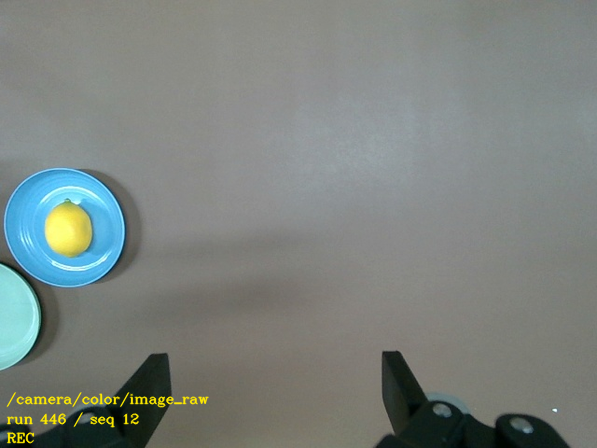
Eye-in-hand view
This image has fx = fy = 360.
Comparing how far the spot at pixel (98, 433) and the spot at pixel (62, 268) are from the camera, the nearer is the spot at pixel (98, 433).
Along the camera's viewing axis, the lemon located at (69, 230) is 0.551 m out.
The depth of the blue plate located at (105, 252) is 0.605 m.
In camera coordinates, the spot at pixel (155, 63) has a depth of 0.583 m.
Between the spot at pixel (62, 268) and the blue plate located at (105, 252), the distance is 0.080 m.
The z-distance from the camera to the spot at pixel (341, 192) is 0.604 m.
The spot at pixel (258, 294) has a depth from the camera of 0.622 m.
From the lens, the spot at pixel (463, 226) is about 0.609 m away.
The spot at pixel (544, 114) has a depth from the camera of 0.589 m.
